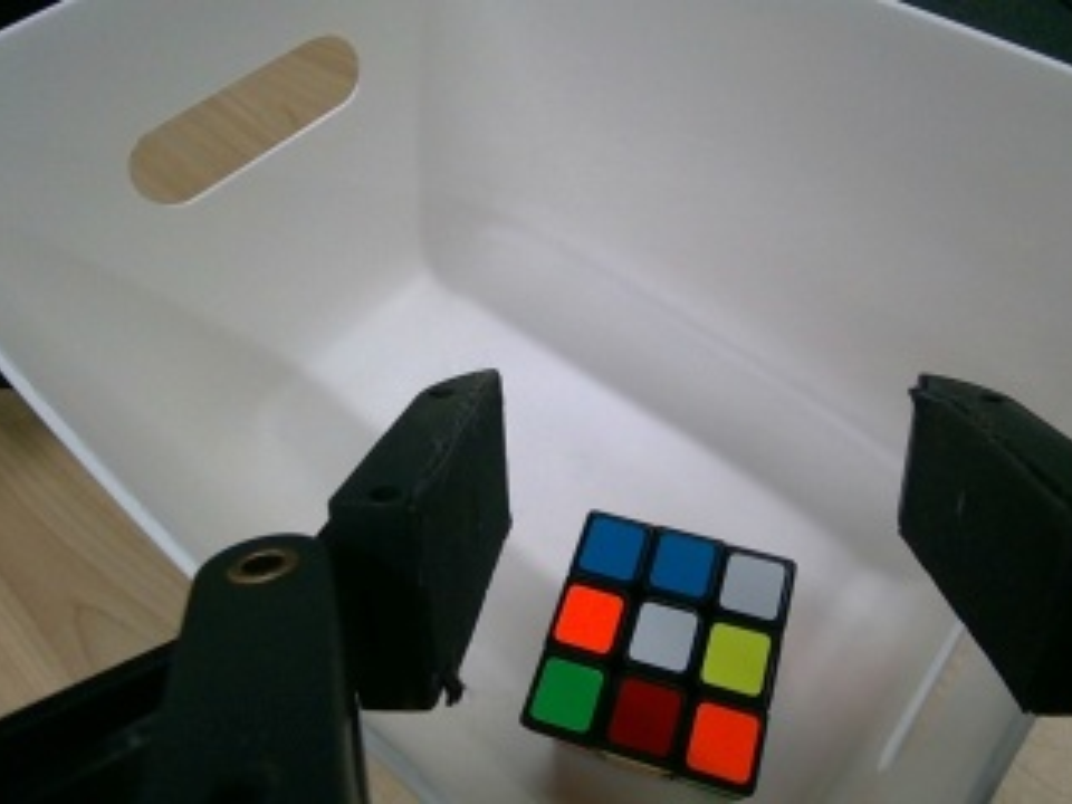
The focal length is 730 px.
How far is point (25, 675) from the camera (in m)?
0.240
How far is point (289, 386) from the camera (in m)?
0.286
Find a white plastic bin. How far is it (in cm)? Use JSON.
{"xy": [718, 209], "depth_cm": 25.4}
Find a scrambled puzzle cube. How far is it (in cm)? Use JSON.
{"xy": [654, 678], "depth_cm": 17.5}
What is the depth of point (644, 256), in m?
0.299
